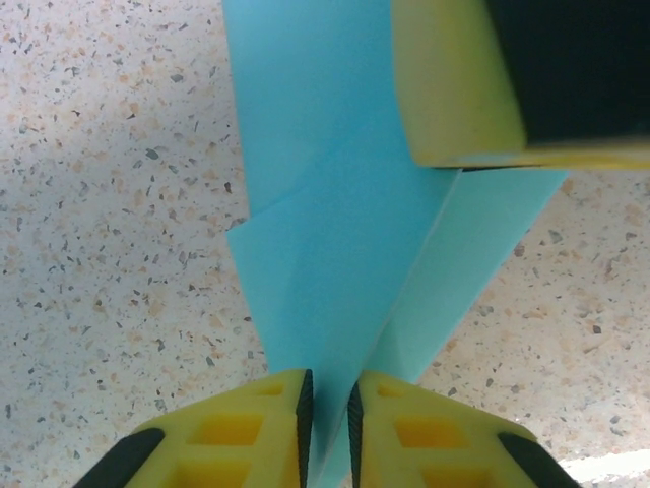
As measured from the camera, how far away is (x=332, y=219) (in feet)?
0.349

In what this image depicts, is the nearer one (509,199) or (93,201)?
(509,199)

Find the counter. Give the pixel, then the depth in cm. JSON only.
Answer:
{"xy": [113, 254], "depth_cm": 12.8}

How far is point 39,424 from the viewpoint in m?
0.127

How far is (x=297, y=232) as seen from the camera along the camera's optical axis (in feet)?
0.366

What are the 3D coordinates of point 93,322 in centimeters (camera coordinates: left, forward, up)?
(7.5, 12.7, -2.6)

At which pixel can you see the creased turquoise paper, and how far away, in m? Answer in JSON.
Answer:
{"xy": [325, 244], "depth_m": 0.107}

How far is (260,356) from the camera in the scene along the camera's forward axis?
116 mm

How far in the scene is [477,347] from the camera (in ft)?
0.346

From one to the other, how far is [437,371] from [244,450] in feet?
0.210

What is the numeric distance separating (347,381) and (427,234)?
41mm

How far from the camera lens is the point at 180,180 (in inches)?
4.96

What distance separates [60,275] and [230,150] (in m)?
0.071

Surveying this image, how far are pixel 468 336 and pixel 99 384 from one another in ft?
0.374

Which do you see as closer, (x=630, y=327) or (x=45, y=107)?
(x=630, y=327)

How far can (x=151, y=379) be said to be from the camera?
122 mm

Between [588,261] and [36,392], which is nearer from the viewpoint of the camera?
[588,261]

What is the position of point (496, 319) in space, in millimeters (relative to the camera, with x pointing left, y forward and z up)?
(-46, 105, -20)

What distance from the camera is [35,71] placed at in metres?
0.140
